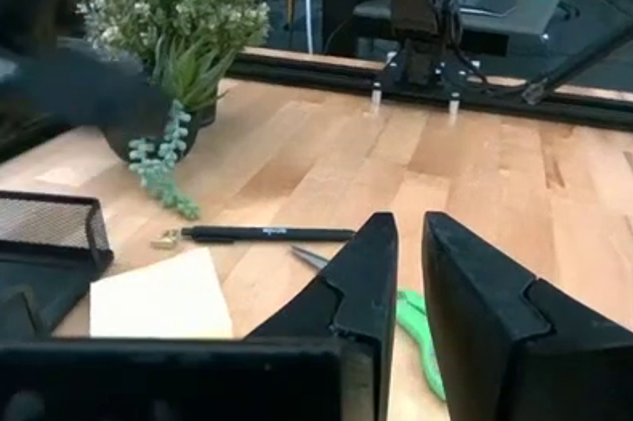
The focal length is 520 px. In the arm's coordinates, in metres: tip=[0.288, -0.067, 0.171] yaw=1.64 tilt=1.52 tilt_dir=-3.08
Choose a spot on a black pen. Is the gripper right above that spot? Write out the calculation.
Black pen: at (215, 234)
Spot straight below the gripper: below the image
Gap right in the image ≈ -0.108 m
Gap up in the image ≈ 0.258 m
Image right, in the arm's axes = (cos(yaw), sin(yaw)) = (cos(1.64), sin(1.64)) = (-0.069, 0.998)
Image up, in the arm's axes = (-sin(yaw), cos(yaw)) = (-0.998, -0.069)
Move = gap right × image right + gap up × image up = -0.108 × (-0.069, 0.998) + 0.258 × (-0.998, -0.069) = (-0.250, -0.126) m
Target = tip + move = (0.288, -0.067) + (-0.250, -0.126) = (0.038, -0.193) m
Length of the move = √((-0.250)² + (-0.126)²) = 0.280 m
Lined up (within 0.02 m)? 0.280 ≥ 0.02, so no
